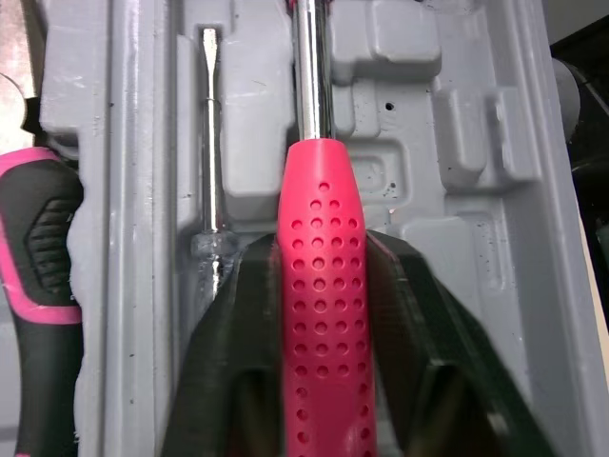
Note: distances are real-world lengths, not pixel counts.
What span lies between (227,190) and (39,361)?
61 mm

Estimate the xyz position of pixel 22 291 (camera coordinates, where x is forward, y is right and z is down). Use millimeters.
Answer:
(89, -68, 15)

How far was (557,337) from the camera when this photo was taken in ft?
0.327

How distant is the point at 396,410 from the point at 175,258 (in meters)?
0.062

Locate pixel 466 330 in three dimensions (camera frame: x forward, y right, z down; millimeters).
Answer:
(62, 27, 17)

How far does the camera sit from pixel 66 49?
102 millimetres

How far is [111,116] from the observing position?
99mm

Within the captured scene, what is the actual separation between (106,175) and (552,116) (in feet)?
0.413

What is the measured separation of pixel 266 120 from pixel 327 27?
0.110 ft

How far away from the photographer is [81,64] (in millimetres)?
101

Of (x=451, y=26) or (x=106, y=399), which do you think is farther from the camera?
(x=451, y=26)

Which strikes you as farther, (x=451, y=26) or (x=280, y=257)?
(x=451, y=26)

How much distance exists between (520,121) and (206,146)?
9.2cm

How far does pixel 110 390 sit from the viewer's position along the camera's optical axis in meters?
0.085

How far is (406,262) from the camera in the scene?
73 millimetres

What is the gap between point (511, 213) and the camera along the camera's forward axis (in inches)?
4.32

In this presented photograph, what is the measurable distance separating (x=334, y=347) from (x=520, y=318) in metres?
0.058

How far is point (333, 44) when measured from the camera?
4.17 inches

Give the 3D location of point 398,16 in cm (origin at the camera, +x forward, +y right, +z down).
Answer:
(11.0, 2.8, -6.3)

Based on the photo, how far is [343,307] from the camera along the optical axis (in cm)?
8.6
